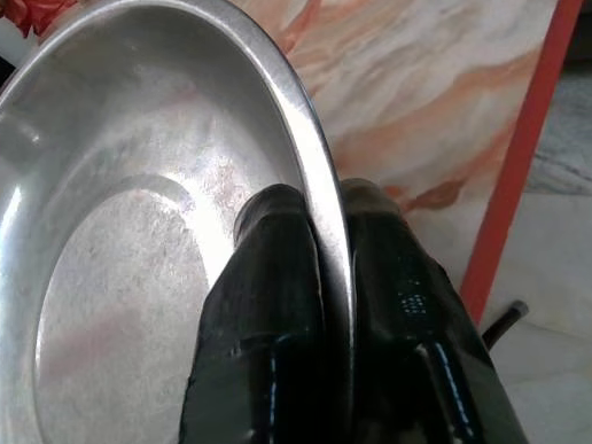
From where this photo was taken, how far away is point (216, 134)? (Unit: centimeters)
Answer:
13.7 cm.
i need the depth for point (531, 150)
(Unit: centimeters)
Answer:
15.1 cm.
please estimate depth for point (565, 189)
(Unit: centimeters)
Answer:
93.6 cm.
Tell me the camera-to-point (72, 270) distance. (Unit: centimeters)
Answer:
17.0 cm.
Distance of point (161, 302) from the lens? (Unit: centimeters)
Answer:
13.3 cm.
